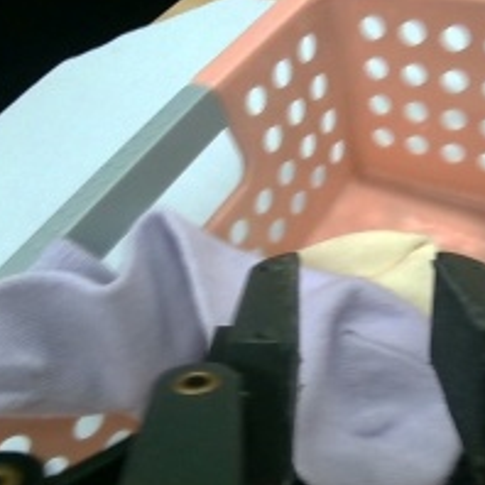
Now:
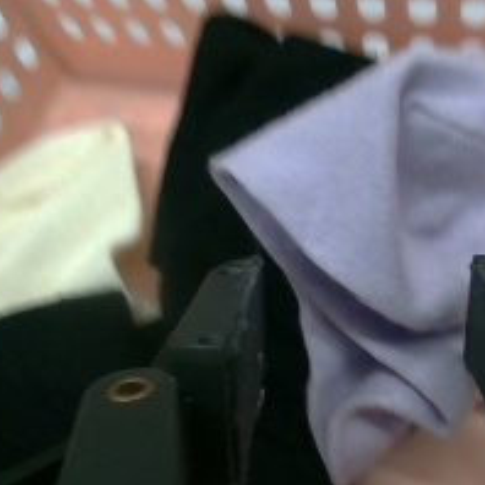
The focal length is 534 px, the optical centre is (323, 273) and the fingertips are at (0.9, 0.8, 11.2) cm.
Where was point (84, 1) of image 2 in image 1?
[414, 120]
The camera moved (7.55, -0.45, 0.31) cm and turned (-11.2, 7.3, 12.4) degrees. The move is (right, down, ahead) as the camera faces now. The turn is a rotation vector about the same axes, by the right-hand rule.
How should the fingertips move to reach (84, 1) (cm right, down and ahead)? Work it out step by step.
Same point in image 1: (414, 120)
Lens distortion: small
With the camera's turn undone = (414, 120) rotated by (11.2, -7.3, -12.4) degrees = (301, -9)
Shift in x = 301 − 84 = 217 px
Pixels from centre = 301 − 323 = -22 px
Depth = (focal length × move right − pixels from centre × move ahead) ÷ shift = (534 × 7.55 − (-22) × 0.31) ÷ 217 = (4031.7 − (-6.82)) ÷ 217 = 4038.52 ÷ 217 = 18.6 cm
Right of the camera = (x − centre x) × depth ÷ focal length = (84 − 323) × 18.6 ÷ 534 = -8.3 cm
Down from the camera = (y − centre y) × depth ÷ focal length = (1 − 273) × 18.6 ÷ 534 = -9.5 cm
Offset = (right, down, depth) − fingertips = (-8.3, -9.5, 18.6) − (0.9, 0.8, 11.2) = (-9.2, -10.3, 7.4) cm
Between the fingers? no
